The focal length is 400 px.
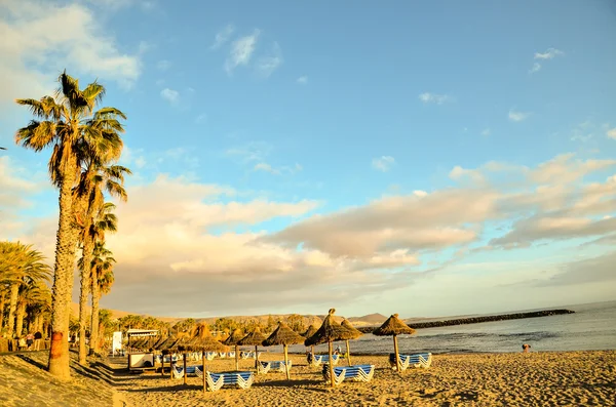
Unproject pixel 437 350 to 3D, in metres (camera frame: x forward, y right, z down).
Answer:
(42.41, 13.79, 15.58)

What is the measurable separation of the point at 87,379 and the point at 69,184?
7.89 meters

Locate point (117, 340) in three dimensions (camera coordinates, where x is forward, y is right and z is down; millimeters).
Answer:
(46438, -22138, 15992)

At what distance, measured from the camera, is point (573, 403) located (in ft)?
34.0

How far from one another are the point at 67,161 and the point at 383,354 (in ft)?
114

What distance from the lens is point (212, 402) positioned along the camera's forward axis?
47.9 feet

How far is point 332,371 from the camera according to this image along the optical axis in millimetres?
15688

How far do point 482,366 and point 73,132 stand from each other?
21545 mm

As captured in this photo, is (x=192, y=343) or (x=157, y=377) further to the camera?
(x=157, y=377)

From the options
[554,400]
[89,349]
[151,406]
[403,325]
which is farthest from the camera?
[89,349]

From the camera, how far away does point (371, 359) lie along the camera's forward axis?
32.3 meters

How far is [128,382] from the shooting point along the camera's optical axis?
2086 centimetres

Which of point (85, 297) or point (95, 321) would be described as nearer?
point (85, 297)

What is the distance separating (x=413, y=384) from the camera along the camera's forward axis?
15164mm

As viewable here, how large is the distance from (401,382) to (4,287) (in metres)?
29.6

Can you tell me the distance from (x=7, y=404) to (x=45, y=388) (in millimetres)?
2860

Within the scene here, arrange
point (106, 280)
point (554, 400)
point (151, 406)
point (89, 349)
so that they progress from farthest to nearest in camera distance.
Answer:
point (106, 280) > point (89, 349) > point (151, 406) > point (554, 400)

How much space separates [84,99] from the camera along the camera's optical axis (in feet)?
48.4

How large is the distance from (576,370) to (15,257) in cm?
3323

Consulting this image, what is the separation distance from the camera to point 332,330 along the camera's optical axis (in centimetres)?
1642

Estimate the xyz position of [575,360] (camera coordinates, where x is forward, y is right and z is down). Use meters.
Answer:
(20.17, 13.50, 7.93)

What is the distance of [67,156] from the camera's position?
14312mm

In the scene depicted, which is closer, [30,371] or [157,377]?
[30,371]
